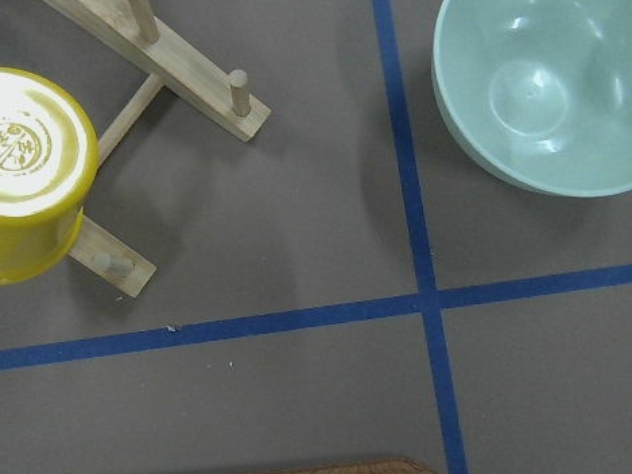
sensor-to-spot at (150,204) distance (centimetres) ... 33
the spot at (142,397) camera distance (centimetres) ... 32
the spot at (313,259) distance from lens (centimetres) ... 33
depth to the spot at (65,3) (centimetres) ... 32
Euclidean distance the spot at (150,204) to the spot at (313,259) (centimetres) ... 9
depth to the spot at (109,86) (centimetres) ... 33
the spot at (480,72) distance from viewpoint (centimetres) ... 33
